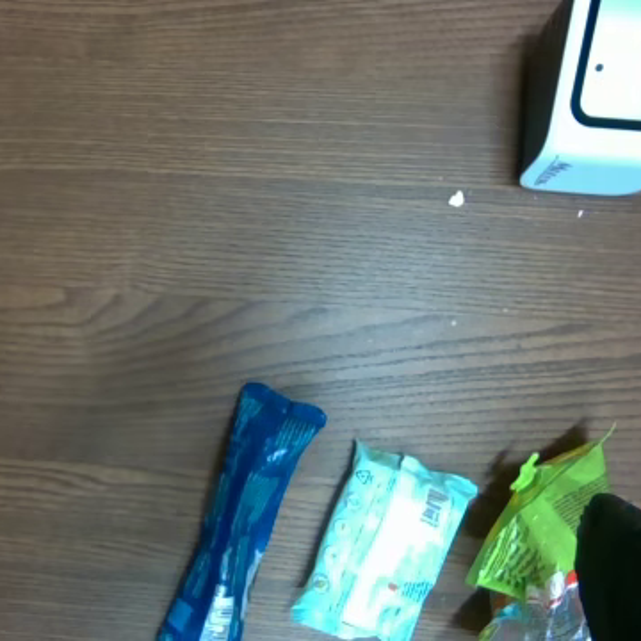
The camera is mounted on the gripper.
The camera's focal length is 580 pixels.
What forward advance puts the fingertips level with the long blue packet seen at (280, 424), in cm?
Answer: 23.8 cm
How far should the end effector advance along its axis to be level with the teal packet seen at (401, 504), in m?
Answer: 0.213 m
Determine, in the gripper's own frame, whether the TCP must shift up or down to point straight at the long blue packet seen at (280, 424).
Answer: down
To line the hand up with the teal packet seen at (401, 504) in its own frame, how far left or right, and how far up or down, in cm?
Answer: right 8.9 cm, down 19.8 cm
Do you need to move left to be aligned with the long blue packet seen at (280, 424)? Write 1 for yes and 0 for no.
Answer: 0
